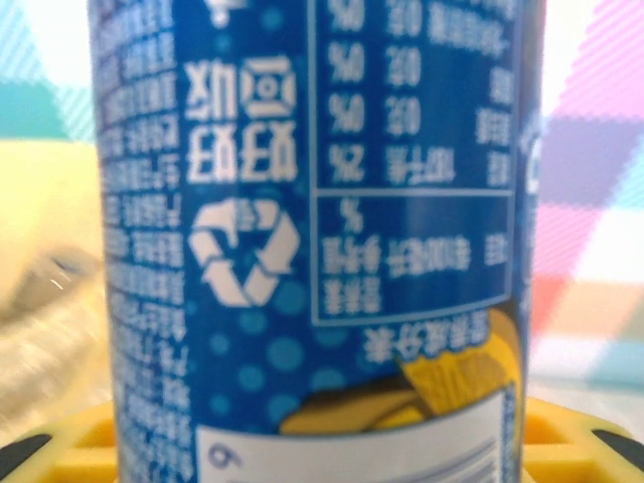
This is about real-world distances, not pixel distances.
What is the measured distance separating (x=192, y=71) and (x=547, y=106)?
367mm

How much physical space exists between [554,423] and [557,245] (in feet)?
1.332

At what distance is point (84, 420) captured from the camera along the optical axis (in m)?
0.067

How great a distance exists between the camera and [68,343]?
0.588 ft

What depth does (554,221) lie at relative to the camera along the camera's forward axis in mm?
395

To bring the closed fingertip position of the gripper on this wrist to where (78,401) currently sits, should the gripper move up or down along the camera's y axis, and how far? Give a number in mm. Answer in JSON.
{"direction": "down", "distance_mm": 44}

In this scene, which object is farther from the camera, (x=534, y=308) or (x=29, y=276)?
(x=534, y=308)

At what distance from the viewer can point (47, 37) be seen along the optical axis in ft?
1.073

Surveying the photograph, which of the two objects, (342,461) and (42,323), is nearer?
(342,461)

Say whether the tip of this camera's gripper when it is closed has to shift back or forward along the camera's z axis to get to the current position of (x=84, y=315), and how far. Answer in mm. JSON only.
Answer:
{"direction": "forward", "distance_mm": 90}

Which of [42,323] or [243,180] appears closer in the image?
[243,180]

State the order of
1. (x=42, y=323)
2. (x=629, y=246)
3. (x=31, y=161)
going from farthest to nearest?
1. (x=629, y=246)
2. (x=31, y=161)
3. (x=42, y=323)

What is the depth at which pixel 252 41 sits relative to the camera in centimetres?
4.7

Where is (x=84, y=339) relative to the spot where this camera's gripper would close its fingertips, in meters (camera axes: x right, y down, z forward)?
(-0.110, 0.011, 0.092)

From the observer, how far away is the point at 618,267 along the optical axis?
420mm

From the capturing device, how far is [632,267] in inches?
16.48

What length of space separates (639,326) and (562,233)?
18.1cm

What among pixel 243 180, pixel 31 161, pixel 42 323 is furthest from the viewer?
pixel 31 161

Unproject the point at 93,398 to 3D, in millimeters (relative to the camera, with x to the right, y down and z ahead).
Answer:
(-115, 80, 201)

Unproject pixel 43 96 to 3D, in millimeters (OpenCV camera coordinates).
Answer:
(-248, -133, 355)

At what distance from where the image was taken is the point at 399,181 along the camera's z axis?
0.049 m

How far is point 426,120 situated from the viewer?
49 mm

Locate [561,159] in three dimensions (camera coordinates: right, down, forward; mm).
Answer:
(225, -76, 358)

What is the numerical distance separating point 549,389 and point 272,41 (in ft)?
1.954

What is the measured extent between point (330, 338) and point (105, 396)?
8.13 inches

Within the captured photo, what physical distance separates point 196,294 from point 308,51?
3.2cm

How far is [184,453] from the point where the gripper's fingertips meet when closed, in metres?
0.046
